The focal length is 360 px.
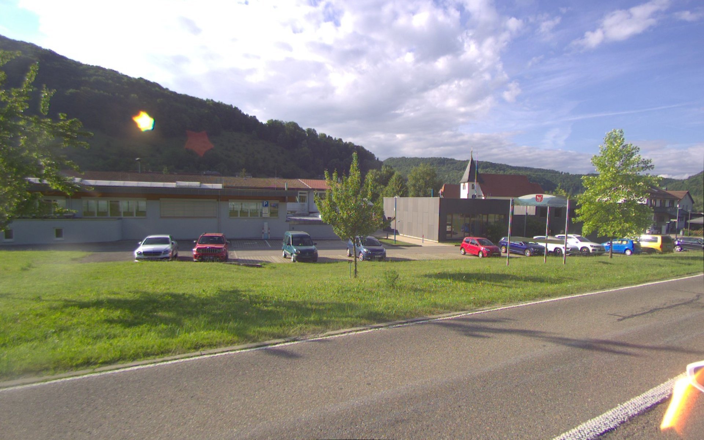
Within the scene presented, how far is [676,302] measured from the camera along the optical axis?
22.5 ft

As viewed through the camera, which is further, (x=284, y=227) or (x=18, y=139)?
(x=284, y=227)

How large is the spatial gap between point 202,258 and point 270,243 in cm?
1258

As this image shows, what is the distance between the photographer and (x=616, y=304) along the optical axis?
663cm

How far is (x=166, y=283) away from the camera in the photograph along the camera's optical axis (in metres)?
10.3

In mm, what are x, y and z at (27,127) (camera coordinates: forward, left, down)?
(8967, 8122, -2270)

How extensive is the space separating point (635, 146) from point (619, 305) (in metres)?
21.2

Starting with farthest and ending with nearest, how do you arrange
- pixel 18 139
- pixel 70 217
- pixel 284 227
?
pixel 284 227
pixel 70 217
pixel 18 139

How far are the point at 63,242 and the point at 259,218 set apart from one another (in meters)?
15.7

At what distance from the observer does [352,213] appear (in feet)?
42.4

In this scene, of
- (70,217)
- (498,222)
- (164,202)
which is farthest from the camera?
(498,222)

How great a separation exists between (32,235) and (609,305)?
37.4 metres

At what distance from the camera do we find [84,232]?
30.2m

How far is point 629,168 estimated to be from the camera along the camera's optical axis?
22.6 metres

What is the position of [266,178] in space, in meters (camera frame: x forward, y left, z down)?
(59.15, 14.41, -6.98)

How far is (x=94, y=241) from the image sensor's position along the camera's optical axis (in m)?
29.5

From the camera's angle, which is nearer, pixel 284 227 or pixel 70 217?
pixel 70 217

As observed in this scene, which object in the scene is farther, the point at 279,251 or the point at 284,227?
the point at 284,227

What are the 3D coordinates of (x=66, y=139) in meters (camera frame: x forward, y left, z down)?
(9.54, 7.61, -2.11)

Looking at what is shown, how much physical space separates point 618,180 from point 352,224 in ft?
67.2

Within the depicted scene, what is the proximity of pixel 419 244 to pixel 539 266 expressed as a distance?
22.0 meters

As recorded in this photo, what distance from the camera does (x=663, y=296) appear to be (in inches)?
298

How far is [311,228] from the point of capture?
3940 cm
